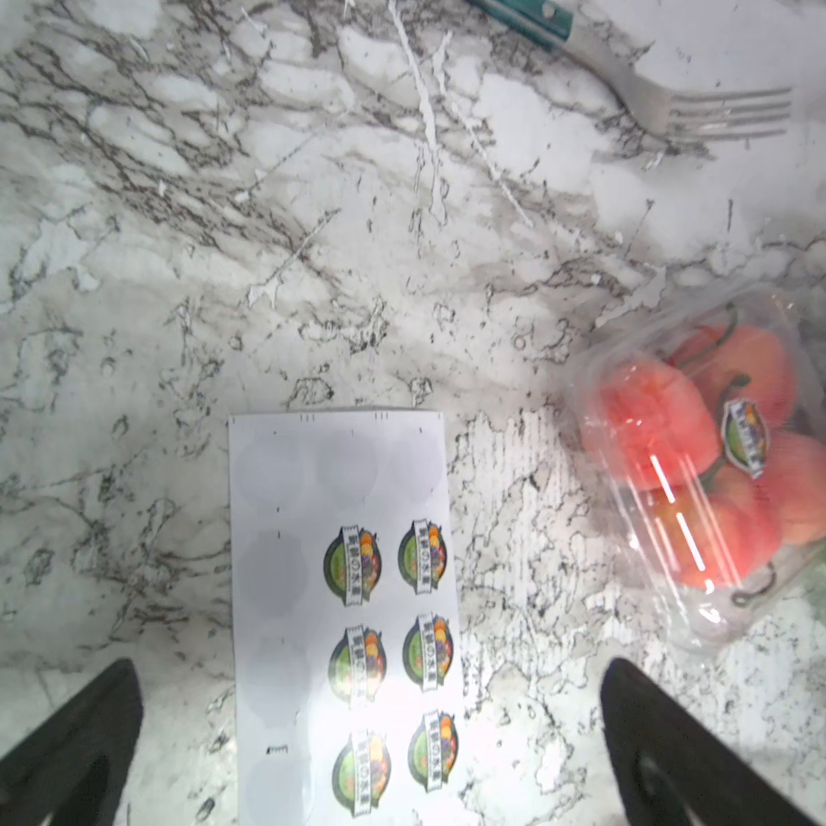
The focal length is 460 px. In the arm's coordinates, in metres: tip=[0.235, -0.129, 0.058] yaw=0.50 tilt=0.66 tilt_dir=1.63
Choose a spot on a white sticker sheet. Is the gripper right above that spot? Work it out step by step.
White sticker sheet: at (343, 607)
Where the gripper would land: (310, 615)
Error right in the picture: about 0.011 m
Error up in the picture: about 0.001 m
Picture right, in the arm's axes = (cos(yaw), sin(yaw)) = (cos(0.50), sin(0.50)) = (0.878, 0.479)
Picture up, in the arm's axes = (-sin(yaw), cos(yaw)) = (-0.479, 0.878)
Move = error right * picture right + error up * picture up = 0.011 * (0.878, 0.479) + 0.001 * (-0.479, 0.878) = (0.009, 0.006) m
New position = tip + move = (0.235, -0.129) + (0.009, 0.006) = (0.244, -0.123) m
Length of the move = sqrt(0.009^2 + 0.006^2) = 0.011 m
Lined up (within 0.02 m)? 0.011 < 0.02, so yes
